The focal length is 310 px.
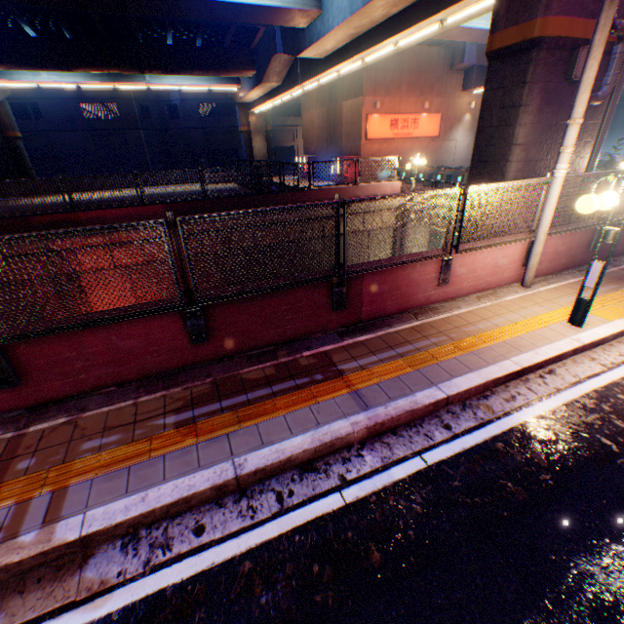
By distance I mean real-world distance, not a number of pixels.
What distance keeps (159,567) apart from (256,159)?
3596 cm

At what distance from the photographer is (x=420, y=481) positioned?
10.8 feet

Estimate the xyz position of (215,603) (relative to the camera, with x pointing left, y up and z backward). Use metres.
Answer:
(0.76, -2.30, -2.46)

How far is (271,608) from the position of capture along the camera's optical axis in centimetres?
242

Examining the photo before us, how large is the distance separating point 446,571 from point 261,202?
47.5 feet

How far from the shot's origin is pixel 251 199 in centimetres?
1438

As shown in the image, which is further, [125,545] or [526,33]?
[526,33]

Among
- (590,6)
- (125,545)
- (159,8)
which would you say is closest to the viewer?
(125,545)

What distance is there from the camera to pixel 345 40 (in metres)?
13.4

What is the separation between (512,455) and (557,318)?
137 inches

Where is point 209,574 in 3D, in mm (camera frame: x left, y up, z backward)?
(868, -2217, -2633)

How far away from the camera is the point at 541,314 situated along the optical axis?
19.2 feet

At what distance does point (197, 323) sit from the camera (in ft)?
14.7

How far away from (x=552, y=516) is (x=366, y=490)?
172 cm

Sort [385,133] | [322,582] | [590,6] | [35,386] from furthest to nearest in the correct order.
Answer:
[385,133]
[590,6]
[35,386]
[322,582]

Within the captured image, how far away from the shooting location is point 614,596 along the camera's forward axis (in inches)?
94.6

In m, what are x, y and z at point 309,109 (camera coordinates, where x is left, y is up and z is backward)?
(0.23, 19.46, -30.02)

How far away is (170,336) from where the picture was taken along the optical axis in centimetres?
449

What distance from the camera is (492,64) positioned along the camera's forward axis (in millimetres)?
7527

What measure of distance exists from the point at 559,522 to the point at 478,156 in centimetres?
851

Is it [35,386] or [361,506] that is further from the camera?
[35,386]

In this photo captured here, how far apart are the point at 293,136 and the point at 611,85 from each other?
142 feet
